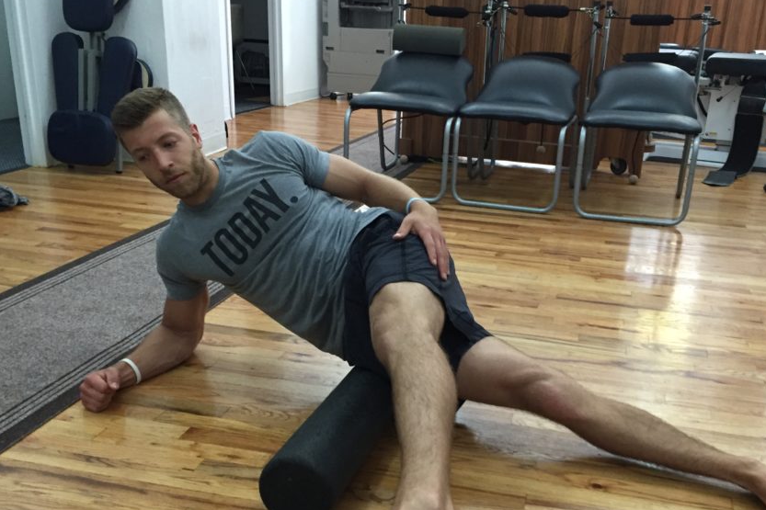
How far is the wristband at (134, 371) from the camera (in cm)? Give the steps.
Endpoints: (124, 357), (141, 382)
Real span ≈ 7.8 cm
Span in the image = sqrt((141 - 124)^2 + (382 - 357)^2) = 30 px
Focal length ≈ 790 px
Depth = focal length * real span / span in the image = 790 * 7.8 / 30 = 205.4 cm
